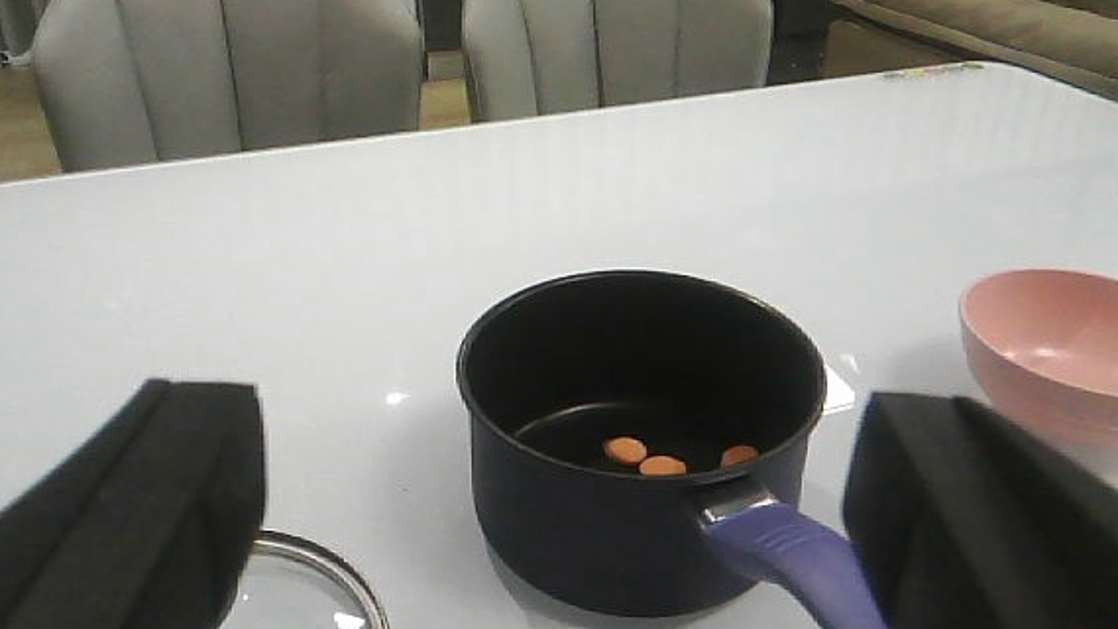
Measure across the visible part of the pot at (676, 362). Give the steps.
True size ≈ 15.3 cm
Edge pixels: (663, 614), (778, 313)
Size in pixels = √((778 - 663)² + (614 - 313)²) = 322 px
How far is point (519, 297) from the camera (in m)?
0.501
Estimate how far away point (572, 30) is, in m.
1.465
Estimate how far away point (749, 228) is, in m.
0.772
